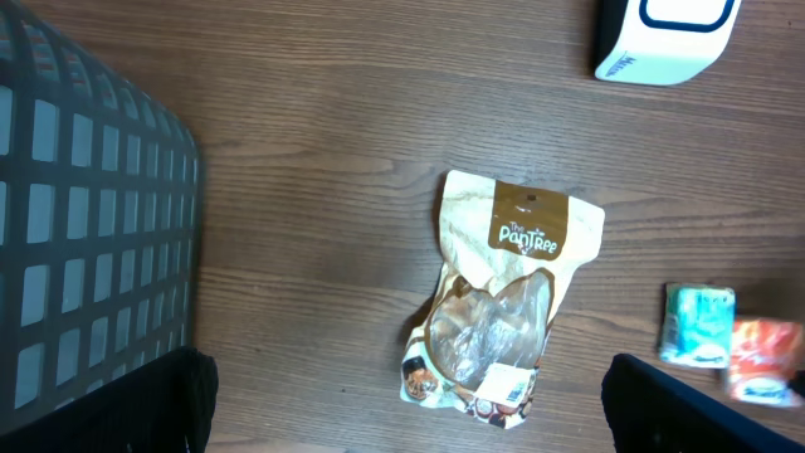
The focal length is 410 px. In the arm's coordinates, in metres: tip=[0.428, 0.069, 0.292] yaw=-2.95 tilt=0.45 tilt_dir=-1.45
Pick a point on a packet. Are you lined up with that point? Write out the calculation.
Packet: pixel (518, 232)
Where the gripper would land: (393, 259)
Error right in the picture ≈ 0.107 m
Error up in the picture ≈ 0.028 m
Picture right, in the arm's axes = (cos(yaw), sin(yaw)) = (cos(-2.95), sin(-2.95)) = (-0.982, -0.190)
Picture up, in the arm's axes = (-sin(yaw), cos(yaw)) = (0.190, -0.982)
Move = error right × picture right + error up × picture up = 0.107 × (-0.982, -0.190) + 0.028 × (0.190, -0.982) = (-0.100, -0.048) m
Target = tip + move = (0.428, 0.069) + (-0.100, -0.048) = (0.328, 0.021) m
Length of the move = √((-0.100)² + (-0.048)²) = 0.111 m
Lined up (within 0.02 m)? 0.111 ≥ 0.02, so no
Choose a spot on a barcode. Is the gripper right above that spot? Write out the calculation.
Barcode: pixel (516, 394)
Where the gripper would land: (393, 259)
Error right in the picture ≈ 0.112 m
Error up in the picture ≈ -0.122 m
Picture right, in the arm's axes = (cos(yaw), sin(yaw)) = (cos(-2.95), sin(-2.95)) = (-0.982, -0.190)
Picture up, in the arm's axes = (-sin(yaw), cos(yaw)) = (0.190, -0.982)
Move = error right × picture right + error up × picture up = 0.112 × (-0.982, -0.190) + (-0.122) × (0.190, -0.982) = (-0.133, 0.099) m
Target = tip + move = (0.428, 0.069) + (-0.133, 0.099) = (0.295, 0.168) m
Length of the move = √((-0.133)² + 0.099²) = 0.166 m
Lined up (within 0.02 m)? 0.166 ≥ 0.02, so no
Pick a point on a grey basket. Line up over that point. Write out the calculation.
Grey basket: pixel (102, 201)
Where the gripper would land: (393, 259)
Error right in the picture ≈ -0.165 m
Error up in the picture ≈ 0.045 m
Picture right, in the arm's axes = (cos(yaw), sin(yaw)) = (cos(-2.95), sin(-2.95)) = (-0.982, -0.190)
Picture up, in the arm's axes = (-sin(yaw), cos(yaw)) = (0.190, -0.982)
Move = error right × picture right + error up × picture up = -0.165 × (-0.982, -0.190) + 0.045 × (0.190, -0.982) = (0.171, -0.013) m
Target = tip + move = (0.428, 0.069) + (0.171, -0.013) = (0.599, 0.056) m
Length of the move = √(0.171² + (-0.013)²) = 0.171 m
Already lined up (within 0.02 m)? 0.171 ≥ 0.02, so no
